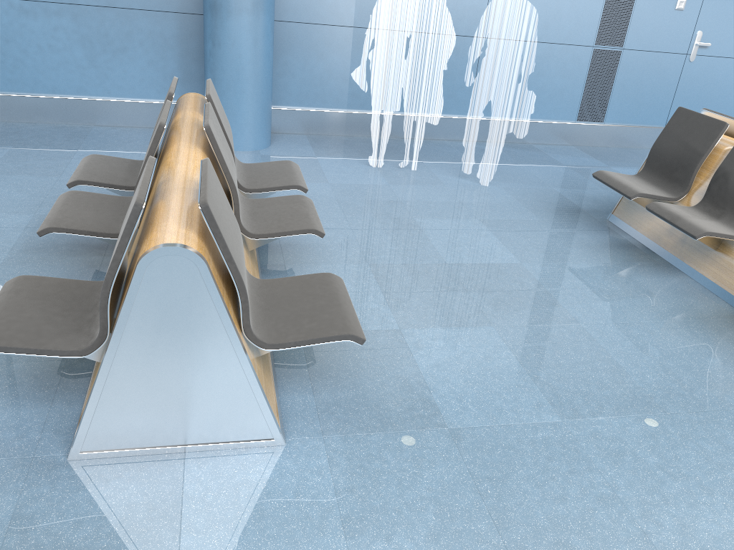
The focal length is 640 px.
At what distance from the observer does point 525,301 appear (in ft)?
11.5

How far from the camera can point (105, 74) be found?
5.75 m

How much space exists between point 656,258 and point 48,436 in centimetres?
373

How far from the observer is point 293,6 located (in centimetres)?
582

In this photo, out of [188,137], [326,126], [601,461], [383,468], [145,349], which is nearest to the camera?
[145,349]

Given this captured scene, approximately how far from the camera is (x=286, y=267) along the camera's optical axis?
361cm

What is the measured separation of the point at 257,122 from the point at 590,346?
3.61 m

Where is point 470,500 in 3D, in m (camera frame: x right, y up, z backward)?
(0.35, -0.76, -2.15)

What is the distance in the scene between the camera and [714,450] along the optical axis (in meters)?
2.51

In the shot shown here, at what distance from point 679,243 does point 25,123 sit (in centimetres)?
550

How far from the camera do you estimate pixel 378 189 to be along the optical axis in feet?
16.5

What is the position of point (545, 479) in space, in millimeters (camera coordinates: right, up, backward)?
(637, -732, -2273)

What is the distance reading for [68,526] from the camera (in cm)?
190

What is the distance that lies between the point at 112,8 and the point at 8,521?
4882mm

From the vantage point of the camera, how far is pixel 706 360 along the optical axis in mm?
3127

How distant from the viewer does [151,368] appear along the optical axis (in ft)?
6.73

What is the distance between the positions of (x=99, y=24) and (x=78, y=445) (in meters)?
4.62

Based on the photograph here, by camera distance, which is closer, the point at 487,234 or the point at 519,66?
the point at 487,234

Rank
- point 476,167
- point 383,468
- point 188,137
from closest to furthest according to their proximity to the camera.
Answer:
point 383,468 < point 188,137 < point 476,167

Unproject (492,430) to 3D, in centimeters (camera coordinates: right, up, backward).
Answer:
(49, -61, -249)

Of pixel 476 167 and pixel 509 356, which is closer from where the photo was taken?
pixel 509 356

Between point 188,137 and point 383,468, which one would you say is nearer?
point 383,468

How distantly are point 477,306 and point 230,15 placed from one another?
10.8 ft
